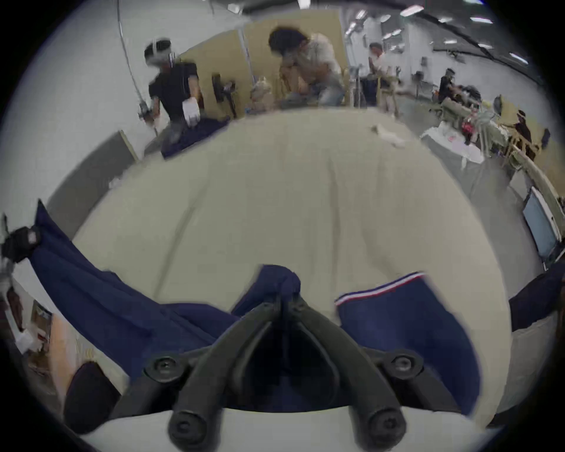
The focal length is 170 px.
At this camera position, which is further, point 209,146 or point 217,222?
point 209,146

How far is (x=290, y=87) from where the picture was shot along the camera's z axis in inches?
41.02

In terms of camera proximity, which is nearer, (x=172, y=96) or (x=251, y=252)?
(x=251, y=252)

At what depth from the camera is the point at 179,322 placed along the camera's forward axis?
148mm

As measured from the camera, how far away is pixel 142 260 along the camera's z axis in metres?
0.260

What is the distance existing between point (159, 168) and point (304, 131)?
0.704 metres

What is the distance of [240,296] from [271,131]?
0.566m

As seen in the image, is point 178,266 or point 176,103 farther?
point 176,103

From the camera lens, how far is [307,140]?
0.439 m

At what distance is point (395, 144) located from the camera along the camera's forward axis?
0.366 metres

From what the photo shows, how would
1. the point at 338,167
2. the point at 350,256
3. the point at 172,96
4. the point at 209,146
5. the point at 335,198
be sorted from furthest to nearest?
1. the point at 172,96
2. the point at 209,146
3. the point at 338,167
4. the point at 335,198
5. the point at 350,256

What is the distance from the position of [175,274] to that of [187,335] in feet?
0.387

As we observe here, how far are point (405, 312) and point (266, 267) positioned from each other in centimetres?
16.8

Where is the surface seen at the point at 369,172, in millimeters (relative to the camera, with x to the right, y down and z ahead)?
(172, -106, 293)

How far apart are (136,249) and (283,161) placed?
40.5cm

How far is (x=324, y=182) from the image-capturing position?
0.294 metres

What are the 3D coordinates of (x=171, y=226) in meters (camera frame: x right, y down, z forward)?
(-0.237, 0.001, 0.306)

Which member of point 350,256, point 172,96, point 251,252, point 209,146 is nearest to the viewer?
point 350,256

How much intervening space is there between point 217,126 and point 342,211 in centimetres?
79.6

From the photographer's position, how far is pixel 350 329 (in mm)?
126

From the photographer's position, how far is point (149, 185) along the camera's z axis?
20.96 inches

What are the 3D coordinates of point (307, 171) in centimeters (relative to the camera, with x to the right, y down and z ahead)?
(5.1, -11.3, 32.8)

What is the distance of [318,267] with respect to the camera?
0.195 metres
